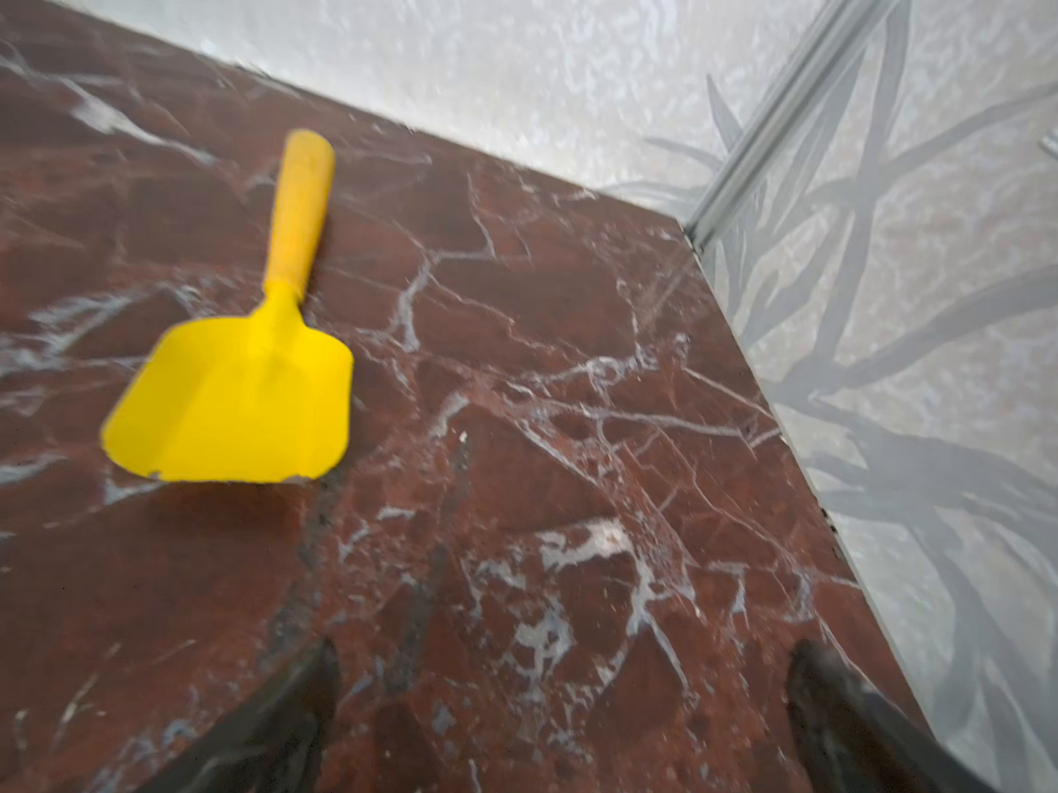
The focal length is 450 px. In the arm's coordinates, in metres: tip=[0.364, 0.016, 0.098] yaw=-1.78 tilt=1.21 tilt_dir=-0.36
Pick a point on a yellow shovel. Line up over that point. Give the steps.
Yellow shovel: at (235, 403)
Spot straight below the gripper: (460, 725)
Error right in the picture ≈ -0.105 m
Error up in the picture ≈ 0.093 m
Picture right, in the arm's axes = (cos(yaw), sin(yaw)) = (cos(-1.78), sin(-1.78)) = (-0.208, -0.978)
Picture up, in the arm's axes = (-sin(yaw), cos(yaw)) = (0.978, -0.208)
Move = error right × picture right + error up × picture up = -0.105 × (-0.208, -0.978) + 0.093 × (0.978, -0.208) = (0.113, 0.083) m
Target = tip + move = (0.364, 0.016) + (0.113, 0.083) = (0.477, 0.099) m
Length of the move = √(0.113² + 0.083²) = 0.140 m
Lined up before moving (within 0.02 m)? 0.140 ≥ 0.02, so no
